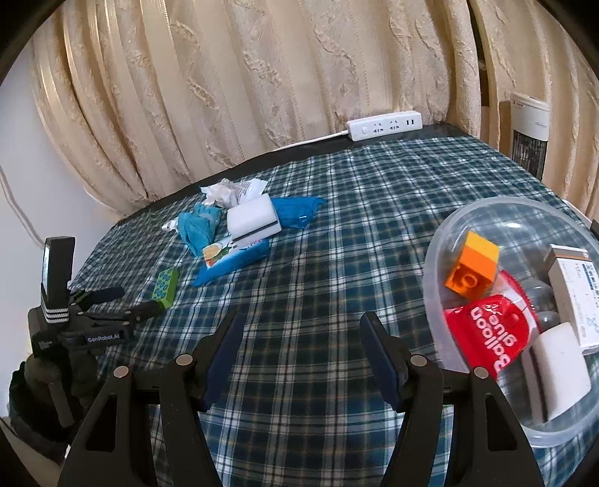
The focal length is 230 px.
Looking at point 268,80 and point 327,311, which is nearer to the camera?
point 327,311

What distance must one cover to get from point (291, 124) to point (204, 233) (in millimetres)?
350

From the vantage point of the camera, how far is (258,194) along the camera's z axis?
335 millimetres

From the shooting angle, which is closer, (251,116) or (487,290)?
(487,290)

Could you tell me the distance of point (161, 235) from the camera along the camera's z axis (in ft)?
1.336

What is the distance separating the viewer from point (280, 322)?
0.187m

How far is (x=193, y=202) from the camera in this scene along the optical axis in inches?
18.85

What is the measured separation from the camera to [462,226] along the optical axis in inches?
6.52

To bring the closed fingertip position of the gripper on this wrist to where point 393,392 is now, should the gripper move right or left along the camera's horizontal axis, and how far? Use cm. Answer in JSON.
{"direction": "right", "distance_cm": 3.1}

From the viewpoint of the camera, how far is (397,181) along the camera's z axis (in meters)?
0.289

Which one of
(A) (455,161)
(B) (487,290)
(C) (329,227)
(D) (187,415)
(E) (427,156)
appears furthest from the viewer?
(E) (427,156)

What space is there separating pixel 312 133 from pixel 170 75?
0.392 meters

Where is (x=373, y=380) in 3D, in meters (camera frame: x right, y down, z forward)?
(0.048, 0.083, 0.130)

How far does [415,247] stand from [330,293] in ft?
0.301

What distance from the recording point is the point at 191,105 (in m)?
0.427

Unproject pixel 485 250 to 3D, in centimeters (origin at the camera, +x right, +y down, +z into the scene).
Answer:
(13.8, -0.2, 13.0)

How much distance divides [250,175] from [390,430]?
1.624 feet

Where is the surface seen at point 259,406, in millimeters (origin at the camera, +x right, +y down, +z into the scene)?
(-29, 109, 136)

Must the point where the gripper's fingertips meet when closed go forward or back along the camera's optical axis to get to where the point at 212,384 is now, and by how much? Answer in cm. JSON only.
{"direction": "back", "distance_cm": 6.2}

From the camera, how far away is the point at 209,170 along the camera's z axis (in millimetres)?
568

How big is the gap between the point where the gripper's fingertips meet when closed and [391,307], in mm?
78

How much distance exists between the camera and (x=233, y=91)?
1.337 ft

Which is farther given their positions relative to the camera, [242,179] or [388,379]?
[242,179]

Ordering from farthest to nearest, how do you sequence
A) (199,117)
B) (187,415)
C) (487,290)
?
(199,117) → (487,290) → (187,415)

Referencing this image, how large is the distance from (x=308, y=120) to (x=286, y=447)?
22.36 inches

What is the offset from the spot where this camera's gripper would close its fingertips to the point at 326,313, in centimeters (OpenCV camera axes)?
(2.0, 1.2, 5.0)

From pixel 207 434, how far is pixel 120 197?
762 millimetres
